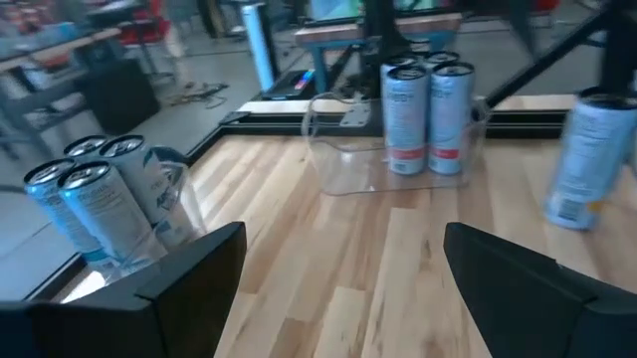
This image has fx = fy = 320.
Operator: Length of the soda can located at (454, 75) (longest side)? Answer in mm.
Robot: 159 mm
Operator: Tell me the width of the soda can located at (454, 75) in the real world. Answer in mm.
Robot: 52 mm
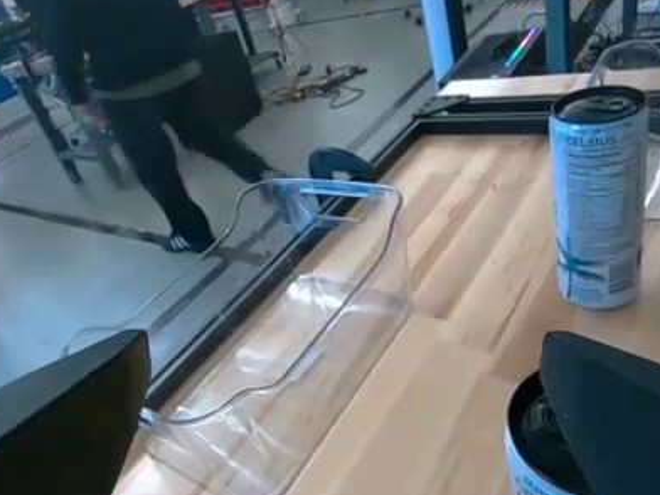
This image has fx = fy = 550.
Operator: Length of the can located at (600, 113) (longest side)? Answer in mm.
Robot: 158 mm
